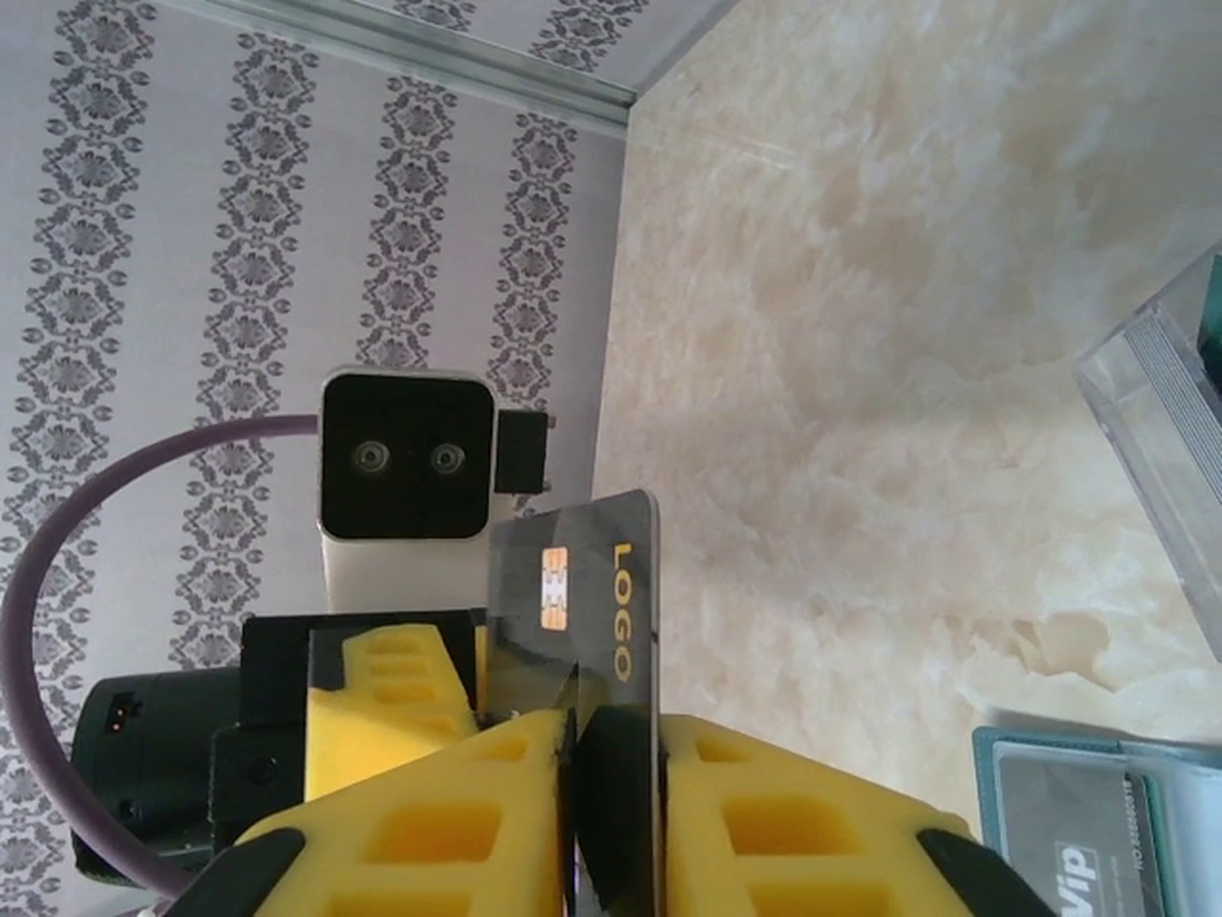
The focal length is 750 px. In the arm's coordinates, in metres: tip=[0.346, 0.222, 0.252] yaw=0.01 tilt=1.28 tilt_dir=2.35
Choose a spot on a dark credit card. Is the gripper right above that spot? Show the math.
Dark credit card: pixel (1075, 812)
Spot straight below the gripper: (616, 750)
Offset right in the picture ≈ -0.112 m, after correcting for the viewing angle (in raw pixels, the point is right of the landing spot)
Offset up in the picture ≈ -0.032 m
Picture right, in the arm's axes = (cos(yaw), sin(yaw)) = (cos(0.01), sin(0.01)) = (1.000, 0.010)
Picture up, in the arm's axes = (-sin(yaw), cos(yaw)) = (-0.010, 1.000)
Move = offset right × picture right + offset up × picture up = -0.112 × (1.000, 0.010) + (-0.032) × (-0.010, 1.000) = (-0.112, -0.033) m
Target = tip + move = (0.346, 0.222) + (-0.112, -0.033) = (0.234, 0.189) m
Length of the move = √((-0.112)² + (-0.033)²) = 0.117 m
Lined up (within 0.02 m)? 0.117 ≥ 0.02, so no
